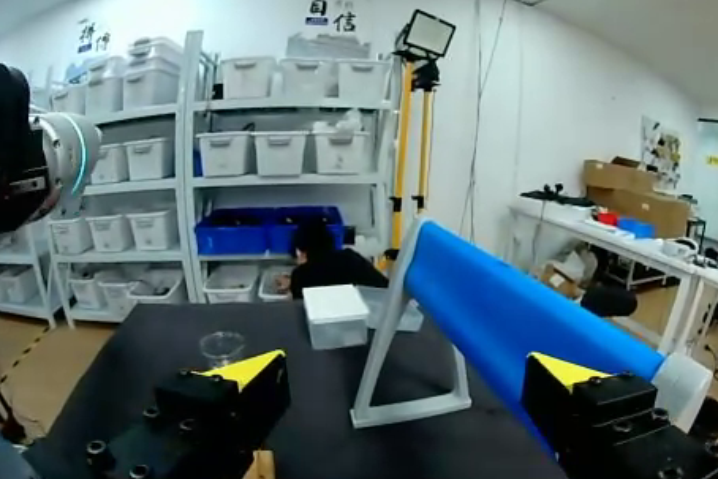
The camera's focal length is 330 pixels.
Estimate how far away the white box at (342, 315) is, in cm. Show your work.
Physical span ≈ 10.6 cm
Endpoints: (307, 320), (368, 312)
Span in the image = sqrt((368 - 307)^2 + (320 - 312)^2) = 62 px
Distance from the camera = focal length * physical span / span in the image = 330 * 10.6 / 62 = 56.4 cm
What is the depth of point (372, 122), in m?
2.165
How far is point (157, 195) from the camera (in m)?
1.787
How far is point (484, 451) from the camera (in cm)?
34.2
